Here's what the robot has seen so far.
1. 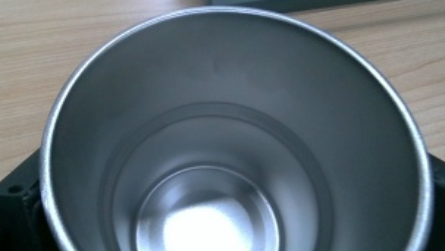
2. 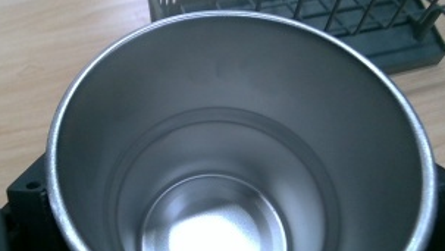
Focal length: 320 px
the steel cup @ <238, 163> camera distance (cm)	11.6
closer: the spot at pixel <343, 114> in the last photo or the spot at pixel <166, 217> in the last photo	spot at pixel <343, 114> in the last photo
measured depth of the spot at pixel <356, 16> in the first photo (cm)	22.2
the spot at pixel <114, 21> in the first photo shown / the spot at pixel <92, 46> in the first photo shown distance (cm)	2.5
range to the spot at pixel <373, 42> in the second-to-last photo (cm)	21.0
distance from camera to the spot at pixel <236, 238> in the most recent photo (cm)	11.4
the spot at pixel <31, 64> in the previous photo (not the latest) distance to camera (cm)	17.7
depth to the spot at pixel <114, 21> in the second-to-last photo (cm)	20.1
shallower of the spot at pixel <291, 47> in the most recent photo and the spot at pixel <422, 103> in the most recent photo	spot at pixel <291, 47> in the most recent photo
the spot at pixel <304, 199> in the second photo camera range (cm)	10.1
